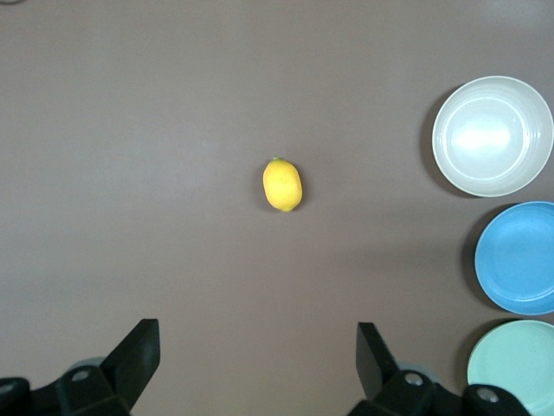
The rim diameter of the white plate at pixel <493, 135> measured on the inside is 18.2 centimeters.
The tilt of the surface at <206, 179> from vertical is 90°.
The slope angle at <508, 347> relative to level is 1°.
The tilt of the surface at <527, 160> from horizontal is 21°.
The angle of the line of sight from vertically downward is 5°.
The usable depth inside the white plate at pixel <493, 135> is 1.3 centimeters.
